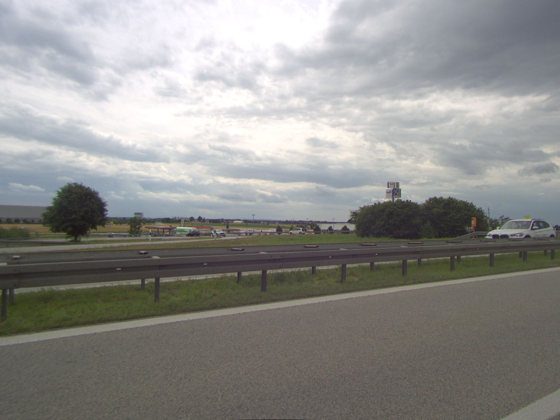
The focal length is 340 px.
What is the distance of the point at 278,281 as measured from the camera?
7398 mm

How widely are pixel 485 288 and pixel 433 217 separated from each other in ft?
146

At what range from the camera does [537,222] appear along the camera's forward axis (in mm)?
19767

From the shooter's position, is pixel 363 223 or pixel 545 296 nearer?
pixel 545 296

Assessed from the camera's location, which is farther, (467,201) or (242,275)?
(467,201)

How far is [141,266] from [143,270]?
0.08 meters

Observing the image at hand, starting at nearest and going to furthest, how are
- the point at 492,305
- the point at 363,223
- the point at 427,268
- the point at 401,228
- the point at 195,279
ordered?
the point at 492,305
the point at 195,279
the point at 427,268
the point at 401,228
the point at 363,223

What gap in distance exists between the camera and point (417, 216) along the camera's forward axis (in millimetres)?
48524

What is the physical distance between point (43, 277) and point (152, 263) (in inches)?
54.7

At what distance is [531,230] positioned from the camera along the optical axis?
60.3ft

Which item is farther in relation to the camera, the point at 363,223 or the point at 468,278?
the point at 363,223

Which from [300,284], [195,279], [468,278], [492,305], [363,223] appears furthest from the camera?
[363,223]

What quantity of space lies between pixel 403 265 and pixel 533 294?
3846 millimetres

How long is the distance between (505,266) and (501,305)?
193 inches

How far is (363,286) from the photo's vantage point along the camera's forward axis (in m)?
6.99

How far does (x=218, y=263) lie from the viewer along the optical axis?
232 inches

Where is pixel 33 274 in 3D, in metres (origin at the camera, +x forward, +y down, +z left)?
(4.56, 0.83, 3.28)

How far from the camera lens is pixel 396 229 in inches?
1869

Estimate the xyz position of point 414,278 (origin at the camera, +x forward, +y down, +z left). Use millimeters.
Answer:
(7742, 1485, -3024)

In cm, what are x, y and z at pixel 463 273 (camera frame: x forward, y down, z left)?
(865, 154, -460)

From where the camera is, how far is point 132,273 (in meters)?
5.13

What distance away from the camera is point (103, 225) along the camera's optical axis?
47707mm

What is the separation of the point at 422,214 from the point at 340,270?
45.0 meters
